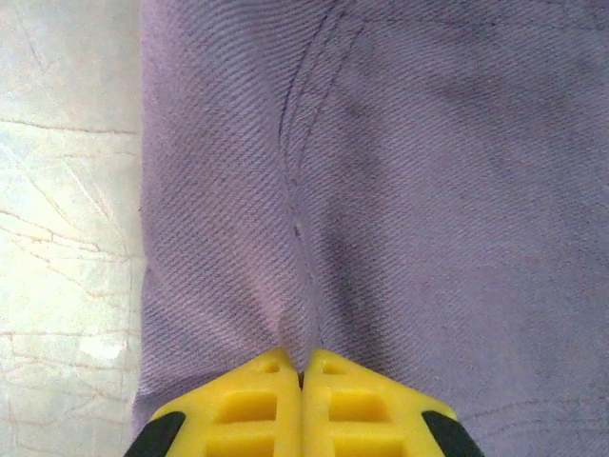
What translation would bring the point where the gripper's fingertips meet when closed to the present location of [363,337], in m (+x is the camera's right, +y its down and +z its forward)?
(0.018, -0.004, 0.014)

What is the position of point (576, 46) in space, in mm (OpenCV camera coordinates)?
(89, -59, 119)

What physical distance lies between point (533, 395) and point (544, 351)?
1.5 centimetres

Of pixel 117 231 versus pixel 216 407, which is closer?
pixel 216 407

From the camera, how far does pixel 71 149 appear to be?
10.5 centimetres

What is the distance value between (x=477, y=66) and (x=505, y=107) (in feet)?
0.05

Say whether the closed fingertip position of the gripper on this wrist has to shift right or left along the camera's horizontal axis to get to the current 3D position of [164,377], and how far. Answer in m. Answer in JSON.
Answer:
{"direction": "left", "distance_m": 0.036}

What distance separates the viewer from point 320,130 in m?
0.11

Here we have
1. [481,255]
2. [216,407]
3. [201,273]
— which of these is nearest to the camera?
[216,407]

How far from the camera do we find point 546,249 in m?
0.12

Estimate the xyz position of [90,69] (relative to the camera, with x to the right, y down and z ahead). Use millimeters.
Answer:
(-59, -46, 105)

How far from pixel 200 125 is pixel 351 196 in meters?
0.05

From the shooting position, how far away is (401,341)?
108 mm

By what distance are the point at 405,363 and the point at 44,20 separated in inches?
5.49

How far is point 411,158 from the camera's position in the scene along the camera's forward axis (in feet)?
0.36

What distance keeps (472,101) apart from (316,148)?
0.168 ft

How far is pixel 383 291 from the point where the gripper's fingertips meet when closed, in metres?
0.03

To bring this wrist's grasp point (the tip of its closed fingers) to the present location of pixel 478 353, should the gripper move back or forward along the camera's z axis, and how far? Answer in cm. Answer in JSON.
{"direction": "forward", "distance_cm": 2.3}

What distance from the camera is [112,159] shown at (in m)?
0.11

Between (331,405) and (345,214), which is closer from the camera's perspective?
(331,405)

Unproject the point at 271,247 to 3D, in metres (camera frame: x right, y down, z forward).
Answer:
(-0.006, 0.004, 0.085)

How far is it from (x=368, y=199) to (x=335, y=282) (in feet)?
0.08

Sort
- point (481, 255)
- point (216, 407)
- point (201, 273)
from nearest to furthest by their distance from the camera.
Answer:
point (216, 407)
point (201, 273)
point (481, 255)

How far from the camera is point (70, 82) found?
104 mm

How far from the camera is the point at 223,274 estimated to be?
89mm

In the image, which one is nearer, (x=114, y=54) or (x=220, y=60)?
(x=220, y=60)

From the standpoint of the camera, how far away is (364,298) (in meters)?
0.11
